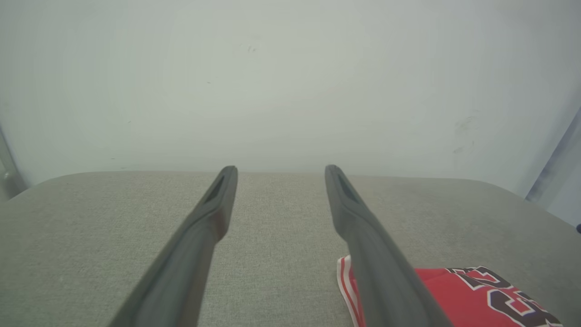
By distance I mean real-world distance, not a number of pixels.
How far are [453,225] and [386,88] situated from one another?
16.53 inches

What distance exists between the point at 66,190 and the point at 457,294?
57.4 cm

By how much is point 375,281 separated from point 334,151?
2.154 feet

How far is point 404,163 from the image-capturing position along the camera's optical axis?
2.532ft

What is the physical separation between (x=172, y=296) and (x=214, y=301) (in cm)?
20.2

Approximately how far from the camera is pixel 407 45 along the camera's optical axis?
0.612 m

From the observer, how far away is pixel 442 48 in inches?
24.95

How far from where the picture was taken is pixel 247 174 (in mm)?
469

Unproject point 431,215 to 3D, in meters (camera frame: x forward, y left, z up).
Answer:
(0.389, -0.248, -0.108)

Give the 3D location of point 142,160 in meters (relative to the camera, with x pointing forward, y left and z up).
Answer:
(0.626, 0.422, -0.017)

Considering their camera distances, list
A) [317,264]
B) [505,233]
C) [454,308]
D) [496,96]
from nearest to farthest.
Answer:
[454,308] < [317,264] < [505,233] < [496,96]

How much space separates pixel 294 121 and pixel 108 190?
45.0 cm

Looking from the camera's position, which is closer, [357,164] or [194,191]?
[194,191]

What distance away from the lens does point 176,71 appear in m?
0.545

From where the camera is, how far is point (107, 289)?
0.215 m

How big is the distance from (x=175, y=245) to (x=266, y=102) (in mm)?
570

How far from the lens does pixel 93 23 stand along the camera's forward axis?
476 mm

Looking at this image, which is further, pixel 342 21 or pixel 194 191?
pixel 342 21

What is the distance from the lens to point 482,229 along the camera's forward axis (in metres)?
0.369

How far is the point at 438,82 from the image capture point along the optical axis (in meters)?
0.674

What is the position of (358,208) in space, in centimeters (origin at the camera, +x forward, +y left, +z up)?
(7.8, -2.3, -1.9)

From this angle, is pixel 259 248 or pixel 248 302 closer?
pixel 248 302

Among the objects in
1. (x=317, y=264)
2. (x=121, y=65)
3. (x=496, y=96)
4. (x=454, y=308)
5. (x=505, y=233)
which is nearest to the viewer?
(x=454, y=308)
